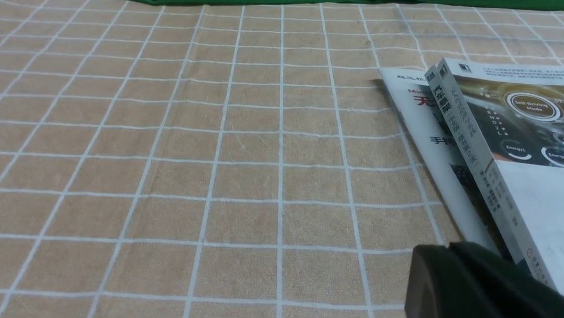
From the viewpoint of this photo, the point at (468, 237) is 303 mm away.
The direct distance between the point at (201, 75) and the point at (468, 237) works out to 291 mm.
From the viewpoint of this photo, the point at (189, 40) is 533 mm away.
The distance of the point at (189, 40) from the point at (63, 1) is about 217 mm.
